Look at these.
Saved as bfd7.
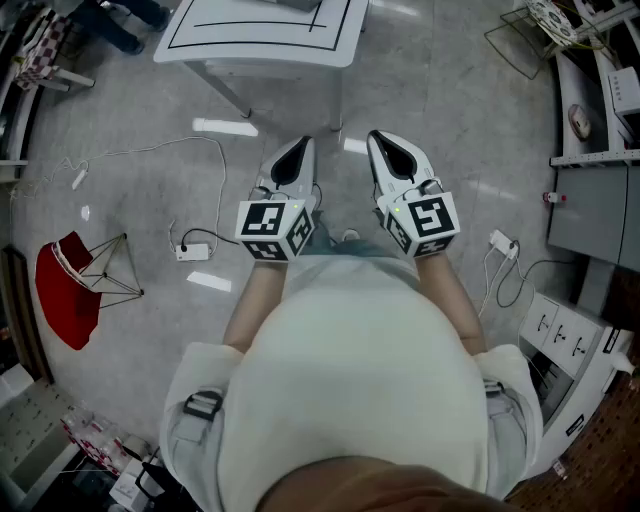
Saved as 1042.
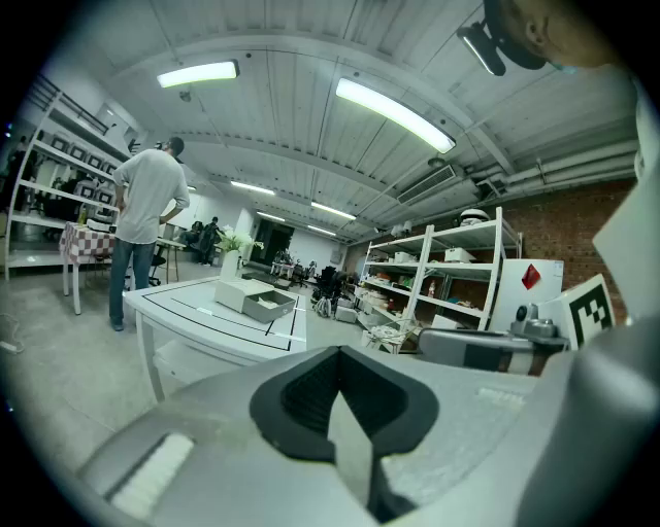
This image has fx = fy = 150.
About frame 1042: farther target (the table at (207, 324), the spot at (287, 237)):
spot at (287, 237)
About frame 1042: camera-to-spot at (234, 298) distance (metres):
0.48
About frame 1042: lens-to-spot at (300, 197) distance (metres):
4.13
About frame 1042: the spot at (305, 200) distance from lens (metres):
4.14
